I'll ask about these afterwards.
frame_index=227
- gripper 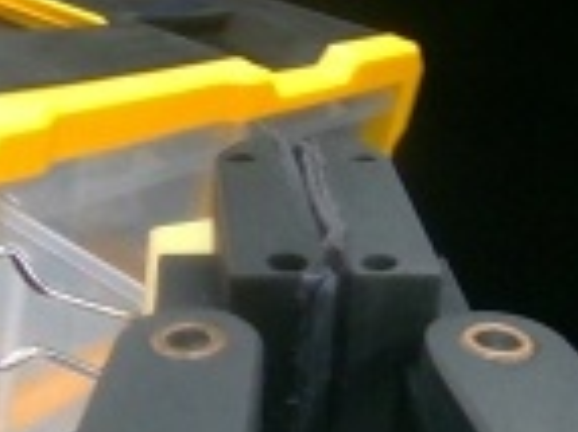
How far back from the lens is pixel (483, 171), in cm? about 139.9 cm
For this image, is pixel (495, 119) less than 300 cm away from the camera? yes
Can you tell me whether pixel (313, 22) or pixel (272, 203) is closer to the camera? pixel (272, 203)
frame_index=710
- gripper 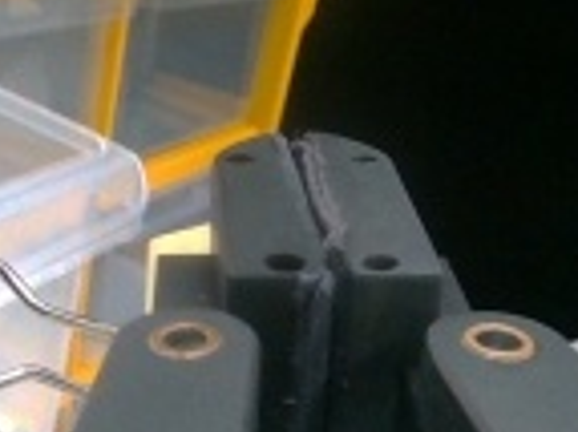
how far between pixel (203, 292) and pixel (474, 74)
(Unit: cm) about 130.1 cm
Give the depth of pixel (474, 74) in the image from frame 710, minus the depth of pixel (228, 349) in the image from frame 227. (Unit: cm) 127.1 cm
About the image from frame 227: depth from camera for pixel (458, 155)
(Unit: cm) about 141.0 cm
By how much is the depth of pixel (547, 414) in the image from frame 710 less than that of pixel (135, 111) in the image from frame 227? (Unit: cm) 19.2 cm
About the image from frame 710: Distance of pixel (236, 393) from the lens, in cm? about 7.3 cm
